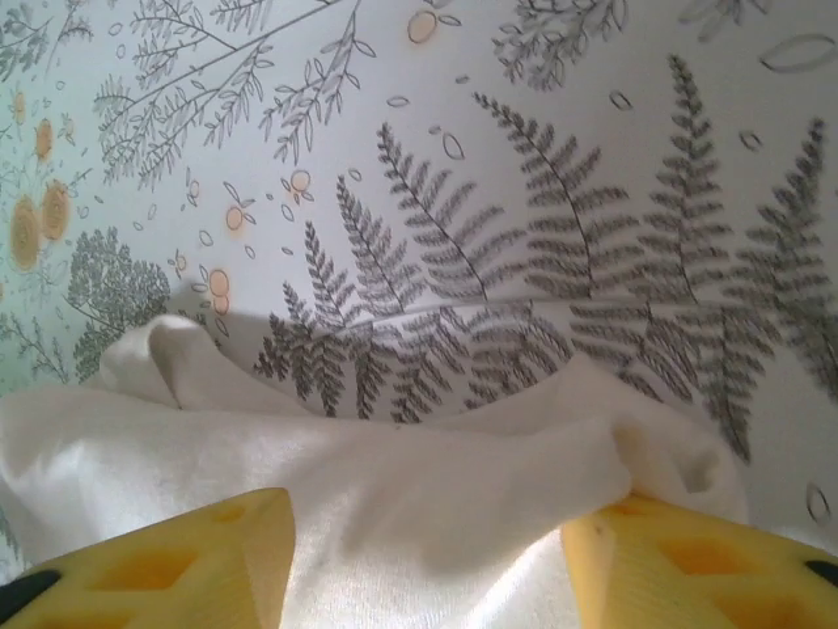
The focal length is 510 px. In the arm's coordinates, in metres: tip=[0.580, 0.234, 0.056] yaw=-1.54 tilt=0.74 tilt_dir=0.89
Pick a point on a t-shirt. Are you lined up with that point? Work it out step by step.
T-shirt: pixel (393, 498)
Spot straight below the gripper: (465, 488)
Error right in the image: about -0.020 m
Error up in the image: about -0.005 m
Image right, in the arm's axes = (cos(yaw), sin(yaw)) = (cos(-1.54), sin(-1.54)) = (0.031, -1.000)
Image up, in the arm's axes = (-sin(yaw), cos(yaw)) = (1.000, 0.031)
Move = error right * image right + error up * image up = -0.020 * (0.031, -1.000) + (-0.005) * (1.000, 0.031) = (-0.006, 0.020) m
Target = tip + move = (0.580, 0.234) + (-0.006, 0.020) = (0.574, 0.254) m
Distance to move = sqrt((-0.006)^2 + 0.020^2) = 0.021 m
Lined up (within 0.02 m)? 0.021 >= 0.02, so no
